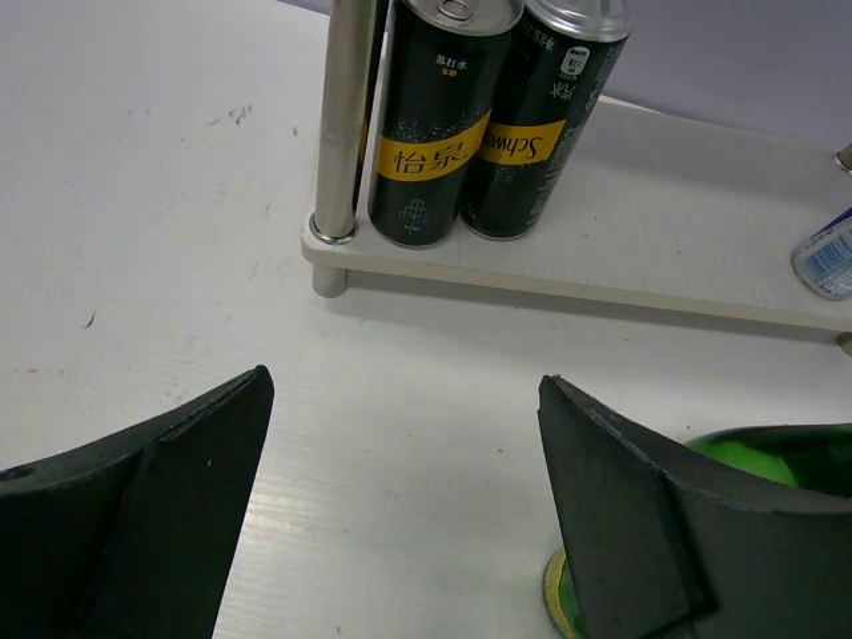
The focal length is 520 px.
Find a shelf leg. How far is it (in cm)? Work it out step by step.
Location: (329, 280)
Endpoints: (313, 280), (346, 284)
Size in the image = sqrt((346 - 313)^2 + (284 - 280)^2) = 33 px
Physical size: about 2.3 cm
Distance from the camera = focal length * physical size / size in the image = 520 * 2.3 / 33 = 36.2 cm
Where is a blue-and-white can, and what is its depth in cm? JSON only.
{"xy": [820, 258], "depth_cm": 37.1}
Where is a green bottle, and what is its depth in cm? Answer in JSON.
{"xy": [808, 458], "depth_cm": 22.9}
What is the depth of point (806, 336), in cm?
45.2
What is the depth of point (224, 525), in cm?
11.6
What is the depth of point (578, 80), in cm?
24.0
